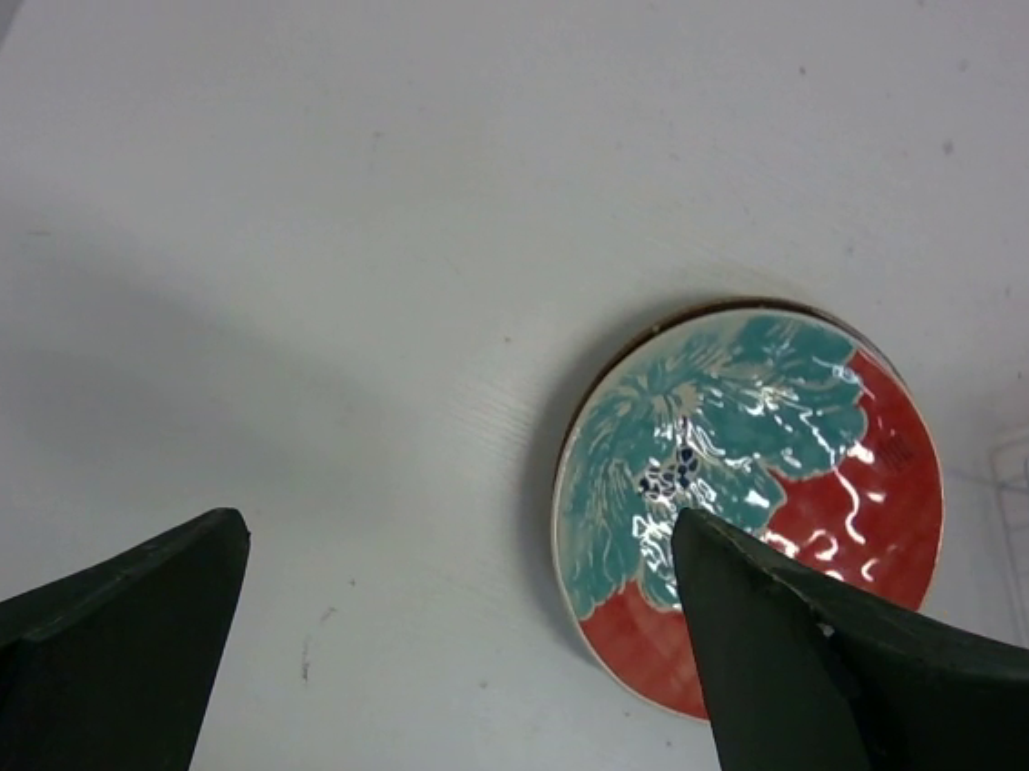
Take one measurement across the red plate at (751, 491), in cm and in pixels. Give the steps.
Actual size ≈ 21.1 cm
Opposite edges: (559, 588), (912, 404)
Size in pixels = sqrt((912 - 559)^2 + (588 - 404)^2) = 398 px
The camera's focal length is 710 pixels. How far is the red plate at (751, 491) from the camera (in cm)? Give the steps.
Distance from the camera = focal length * actual size / size in pixels = 710 * 21.1 / 398 = 37.6 cm
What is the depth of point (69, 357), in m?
0.35
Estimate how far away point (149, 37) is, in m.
0.35
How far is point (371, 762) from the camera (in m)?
0.39
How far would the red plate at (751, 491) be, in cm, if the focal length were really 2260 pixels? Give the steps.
Distance from the camera = focal length * actual size / size in pixels = 2260 * 21.1 / 398 = 119.8 cm
